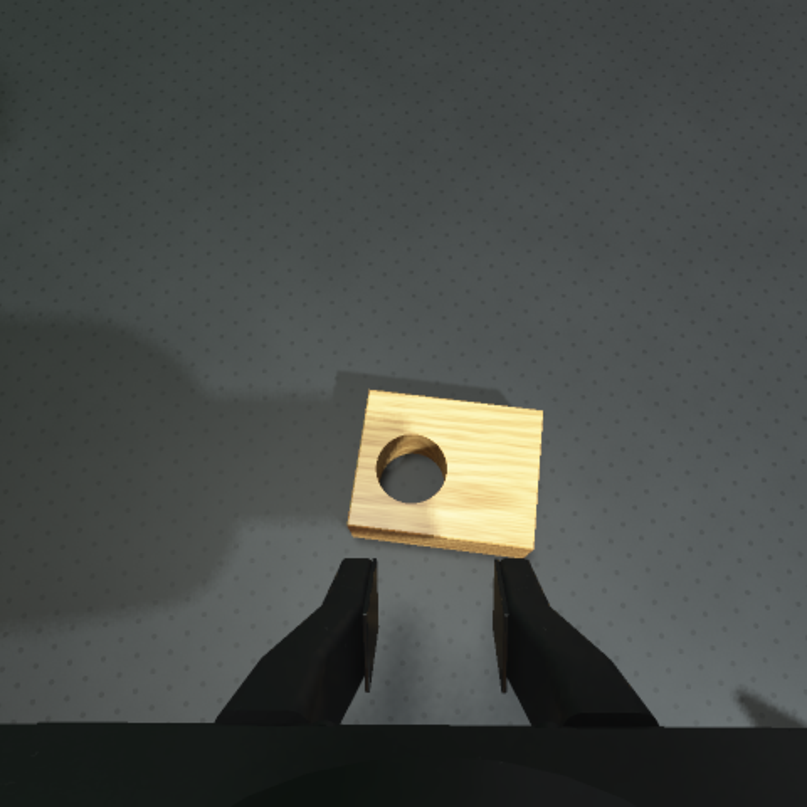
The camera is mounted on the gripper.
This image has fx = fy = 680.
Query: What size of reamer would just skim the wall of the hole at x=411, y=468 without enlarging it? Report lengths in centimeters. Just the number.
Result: 2.6
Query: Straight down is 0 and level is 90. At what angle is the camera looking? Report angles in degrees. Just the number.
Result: 20
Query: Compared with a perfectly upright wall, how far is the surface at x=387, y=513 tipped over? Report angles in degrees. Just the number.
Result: 90
